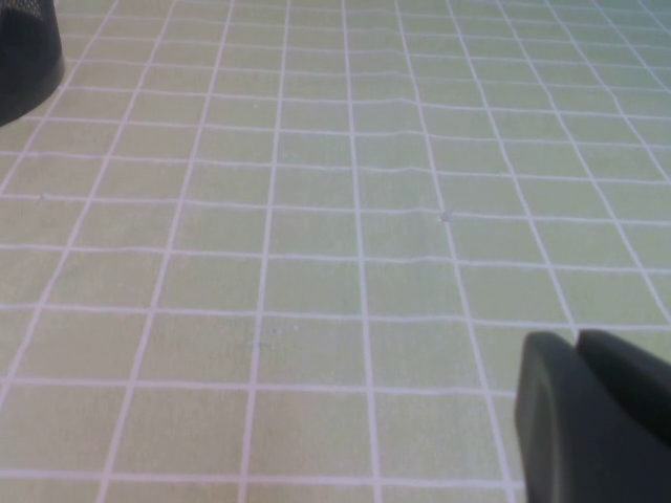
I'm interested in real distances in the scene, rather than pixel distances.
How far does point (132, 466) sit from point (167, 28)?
1.175ft

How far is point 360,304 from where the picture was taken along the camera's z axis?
30.1 cm

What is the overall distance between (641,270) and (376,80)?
222mm

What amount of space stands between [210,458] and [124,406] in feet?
0.138

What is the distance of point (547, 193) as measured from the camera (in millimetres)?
375

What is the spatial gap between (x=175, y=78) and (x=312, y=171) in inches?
5.28

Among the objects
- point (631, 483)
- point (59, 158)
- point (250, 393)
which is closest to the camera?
point (631, 483)

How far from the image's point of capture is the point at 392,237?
33.7 centimetres

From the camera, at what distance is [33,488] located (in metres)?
0.227

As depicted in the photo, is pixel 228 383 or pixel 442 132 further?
pixel 442 132

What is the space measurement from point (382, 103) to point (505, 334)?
20.3 cm

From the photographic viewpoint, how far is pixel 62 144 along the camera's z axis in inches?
14.55

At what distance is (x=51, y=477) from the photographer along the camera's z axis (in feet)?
0.757

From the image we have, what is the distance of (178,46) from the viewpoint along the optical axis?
46.5cm

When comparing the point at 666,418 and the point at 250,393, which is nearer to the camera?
the point at 666,418

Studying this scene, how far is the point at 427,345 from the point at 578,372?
19.0 cm

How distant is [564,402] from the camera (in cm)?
9.1

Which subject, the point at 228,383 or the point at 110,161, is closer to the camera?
the point at 228,383

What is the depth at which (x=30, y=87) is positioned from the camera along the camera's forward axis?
39.1 centimetres

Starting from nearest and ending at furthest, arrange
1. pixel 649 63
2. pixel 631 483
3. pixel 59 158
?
1. pixel 631 483
2. pixel 59 158
3. pixel 649 63

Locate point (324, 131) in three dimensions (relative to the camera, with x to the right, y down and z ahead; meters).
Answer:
(-0.006, -0.084, 0.402)

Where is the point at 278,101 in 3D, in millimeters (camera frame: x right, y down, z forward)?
(-37, -109, 423)

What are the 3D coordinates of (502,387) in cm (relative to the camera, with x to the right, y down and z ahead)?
(7.3, 5.3, 27.4)
